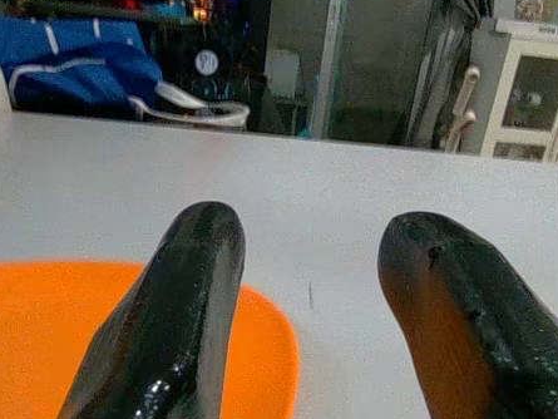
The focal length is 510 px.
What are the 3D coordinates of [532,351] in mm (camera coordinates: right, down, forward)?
(31, 17, 63)

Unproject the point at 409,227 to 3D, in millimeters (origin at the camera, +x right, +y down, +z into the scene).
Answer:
(24, 3, 94)

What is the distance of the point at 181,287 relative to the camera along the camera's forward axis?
70 mm

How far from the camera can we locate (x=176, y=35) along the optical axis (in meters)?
1.00

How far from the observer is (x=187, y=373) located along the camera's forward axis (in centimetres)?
6.1

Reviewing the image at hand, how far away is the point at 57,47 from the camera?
72.5 cm

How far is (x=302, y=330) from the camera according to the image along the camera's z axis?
302mm

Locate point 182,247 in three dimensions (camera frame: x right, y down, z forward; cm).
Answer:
(-1.5, 0.6, 8.1)

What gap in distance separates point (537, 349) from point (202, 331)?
0.137ft

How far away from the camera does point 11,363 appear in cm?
25.3

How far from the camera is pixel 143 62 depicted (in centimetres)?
79.8

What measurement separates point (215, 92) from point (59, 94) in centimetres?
29.5

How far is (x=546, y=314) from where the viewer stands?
69 mm

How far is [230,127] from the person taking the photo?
80.0cm

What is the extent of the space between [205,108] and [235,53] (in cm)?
24.7

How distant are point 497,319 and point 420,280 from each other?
0.065 ft

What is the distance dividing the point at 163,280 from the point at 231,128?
0.74 metres

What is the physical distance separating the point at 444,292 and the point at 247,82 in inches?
37.86
